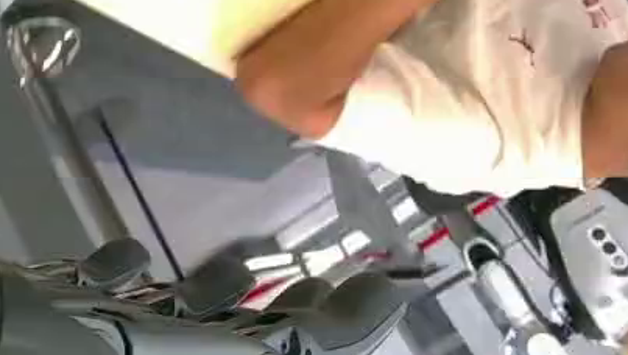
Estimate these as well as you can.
In this image, is the point at column 582, row 19 over 50 centimetres away from the camera? (Y/N) -> Y
In this image, is the point at column 462, row 173 over 40 centimetres away from the camera? (Y/N) -> Y
In this image, is the point at column 575, row 97 over 200 centimetres away from the camera? (Y/N) -> N
In this image, is the point at column 555, row 17 over 110 centimetres away from the camera? (Y/N) -> N
In this image, is the point at column 404, row 158 over 110 centimetres away from the camera? (Y/N) -> N
